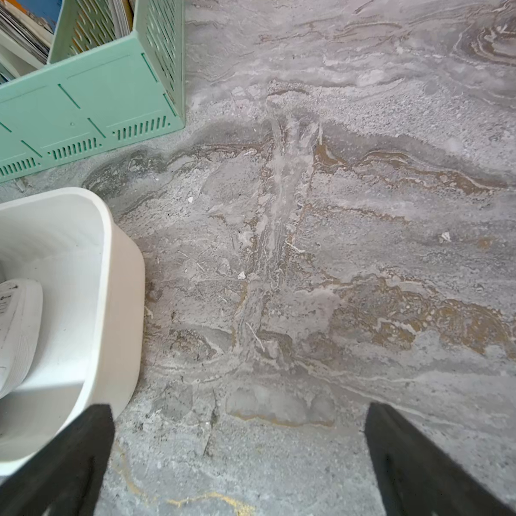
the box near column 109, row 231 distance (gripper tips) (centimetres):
14.2
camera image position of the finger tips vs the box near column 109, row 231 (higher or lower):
lower
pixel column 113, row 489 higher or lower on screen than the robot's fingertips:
lower
